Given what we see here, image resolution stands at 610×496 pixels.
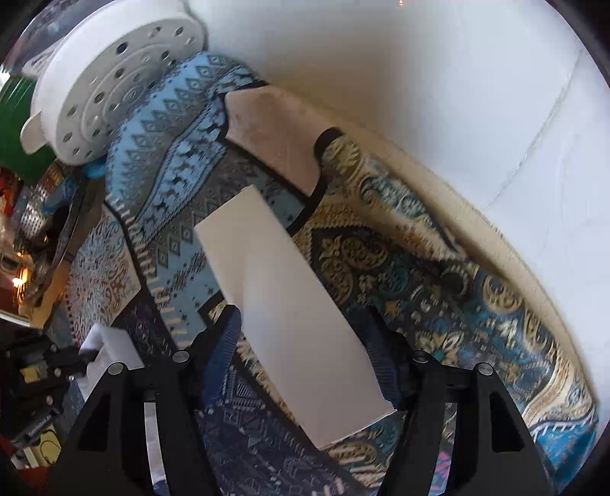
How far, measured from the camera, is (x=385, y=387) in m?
0.07

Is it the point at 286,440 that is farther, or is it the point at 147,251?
the point at 147,251

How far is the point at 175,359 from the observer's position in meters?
0.07

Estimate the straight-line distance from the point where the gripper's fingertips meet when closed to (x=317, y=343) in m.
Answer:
0.03

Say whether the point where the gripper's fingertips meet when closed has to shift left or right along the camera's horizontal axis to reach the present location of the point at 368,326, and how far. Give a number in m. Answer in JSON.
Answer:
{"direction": "right", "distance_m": 0.029}

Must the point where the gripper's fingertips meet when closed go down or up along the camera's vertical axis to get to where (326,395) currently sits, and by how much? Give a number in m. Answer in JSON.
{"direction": "down", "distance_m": 0.025}

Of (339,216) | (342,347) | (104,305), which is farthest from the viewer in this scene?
(104,305)

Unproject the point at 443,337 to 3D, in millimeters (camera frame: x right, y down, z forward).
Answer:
(68, 40, 89)

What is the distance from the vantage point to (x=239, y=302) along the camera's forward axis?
0.359 feet

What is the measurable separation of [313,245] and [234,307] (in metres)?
0.05

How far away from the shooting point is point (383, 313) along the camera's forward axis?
0.332ft

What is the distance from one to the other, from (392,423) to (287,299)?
82 millimetres

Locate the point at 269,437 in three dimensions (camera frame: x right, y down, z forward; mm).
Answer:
(-16, 99, 95)

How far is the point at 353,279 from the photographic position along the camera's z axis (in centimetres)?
11.0

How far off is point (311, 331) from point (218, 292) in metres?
0.06

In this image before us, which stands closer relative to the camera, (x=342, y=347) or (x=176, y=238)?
(x=342, y=347)

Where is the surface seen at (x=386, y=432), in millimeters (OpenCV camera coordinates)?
(43, 88, 83)

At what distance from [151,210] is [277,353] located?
0.428 feet

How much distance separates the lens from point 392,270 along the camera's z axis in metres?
0.11

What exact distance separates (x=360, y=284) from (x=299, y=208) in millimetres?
51

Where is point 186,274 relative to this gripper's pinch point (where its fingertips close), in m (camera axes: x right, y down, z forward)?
(-0.070, -0.023, 0.001)

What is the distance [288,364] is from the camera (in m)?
0.10

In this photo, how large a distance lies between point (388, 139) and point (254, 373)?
15.1 centimetres

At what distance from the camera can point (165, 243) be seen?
0.456ft

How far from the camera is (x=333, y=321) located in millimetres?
98

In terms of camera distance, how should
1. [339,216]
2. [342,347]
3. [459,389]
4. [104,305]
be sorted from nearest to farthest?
[459,389] < [342,347] < [339,216] < [104,305]
